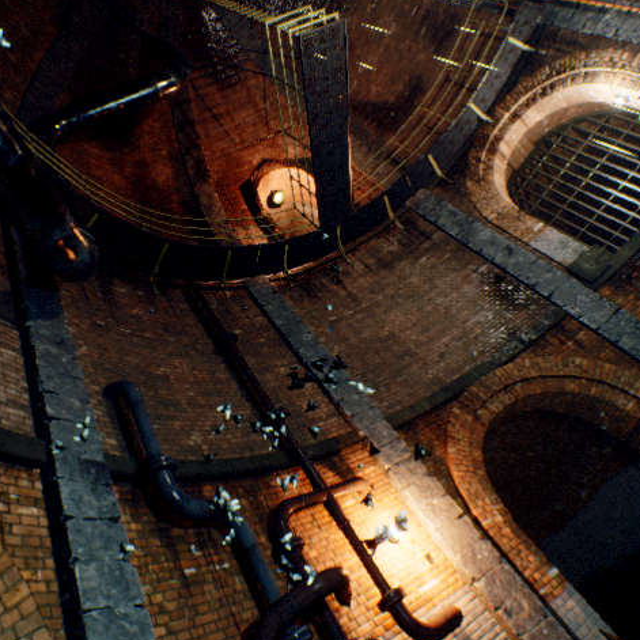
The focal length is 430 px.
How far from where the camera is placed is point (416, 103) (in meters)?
13.5

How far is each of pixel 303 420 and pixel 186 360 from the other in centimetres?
243

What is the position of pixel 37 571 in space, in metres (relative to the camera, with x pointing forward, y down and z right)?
(3.29, 1.95, -2.21)

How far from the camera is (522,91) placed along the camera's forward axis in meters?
11.6

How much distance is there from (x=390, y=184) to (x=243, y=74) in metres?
6.20

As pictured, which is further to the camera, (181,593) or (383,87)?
(383,87)

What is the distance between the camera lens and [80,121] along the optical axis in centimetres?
920

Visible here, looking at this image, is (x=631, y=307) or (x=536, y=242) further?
(x=536, y=242)

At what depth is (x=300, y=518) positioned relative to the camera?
21.1ft

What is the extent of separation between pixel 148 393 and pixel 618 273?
9780 mm

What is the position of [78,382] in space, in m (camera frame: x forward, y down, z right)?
(5.13, 0.76, -2.99)

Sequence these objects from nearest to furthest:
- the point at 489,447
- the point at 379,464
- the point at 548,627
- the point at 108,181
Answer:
the point at 548,627 < the point at 379,464 < the point at 108,181 < the point at 489,447

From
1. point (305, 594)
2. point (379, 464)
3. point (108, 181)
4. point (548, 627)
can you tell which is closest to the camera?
point (305, 594)

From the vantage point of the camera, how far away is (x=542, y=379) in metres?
9.45

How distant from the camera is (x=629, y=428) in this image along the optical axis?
9.02m

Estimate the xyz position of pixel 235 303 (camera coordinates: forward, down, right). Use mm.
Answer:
(10371, -416, -2080)

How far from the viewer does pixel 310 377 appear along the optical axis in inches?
41.2

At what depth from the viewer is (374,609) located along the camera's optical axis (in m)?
5.88

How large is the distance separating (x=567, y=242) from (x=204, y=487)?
9.58 meters

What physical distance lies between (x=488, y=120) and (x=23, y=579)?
44.0 feet

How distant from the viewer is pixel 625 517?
37.9 feet

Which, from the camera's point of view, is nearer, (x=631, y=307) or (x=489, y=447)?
(x=631, y=307)

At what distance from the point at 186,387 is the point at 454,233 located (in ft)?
26.4
